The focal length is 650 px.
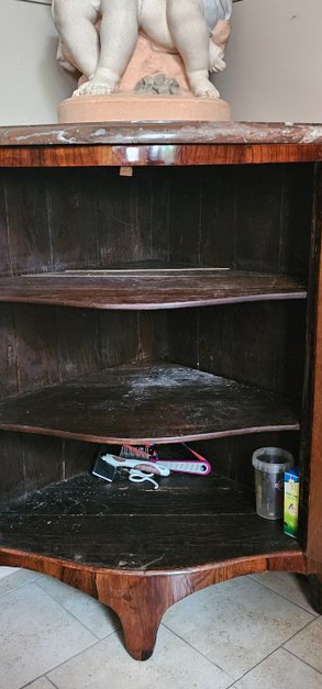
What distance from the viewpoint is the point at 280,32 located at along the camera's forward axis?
160cm

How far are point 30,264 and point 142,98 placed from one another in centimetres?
52

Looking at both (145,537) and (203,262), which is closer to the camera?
(145,537)

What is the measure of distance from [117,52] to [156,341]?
0.87 m

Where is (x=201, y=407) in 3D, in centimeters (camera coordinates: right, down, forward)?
(10, 16, 162)

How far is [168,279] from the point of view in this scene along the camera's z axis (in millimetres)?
1539

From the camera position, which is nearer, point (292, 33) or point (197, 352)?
point (292, 33)

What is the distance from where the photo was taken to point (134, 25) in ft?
4.75

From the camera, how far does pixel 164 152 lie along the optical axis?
122cm

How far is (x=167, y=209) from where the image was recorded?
1.92 metres

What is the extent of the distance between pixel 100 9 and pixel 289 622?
4.98 ft

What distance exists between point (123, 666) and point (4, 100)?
4.54 ft

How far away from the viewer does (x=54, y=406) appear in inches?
64.3

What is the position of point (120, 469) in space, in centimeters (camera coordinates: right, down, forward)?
(-12, 36, 188)

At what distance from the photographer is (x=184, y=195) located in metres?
1.86

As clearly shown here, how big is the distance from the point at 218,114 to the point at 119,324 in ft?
2.29

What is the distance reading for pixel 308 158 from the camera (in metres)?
1.29

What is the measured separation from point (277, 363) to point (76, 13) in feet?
3.17

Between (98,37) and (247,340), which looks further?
(247,340)

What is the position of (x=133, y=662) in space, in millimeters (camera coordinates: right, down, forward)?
(-62, 718, 1484)

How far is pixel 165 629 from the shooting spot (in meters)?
1.59
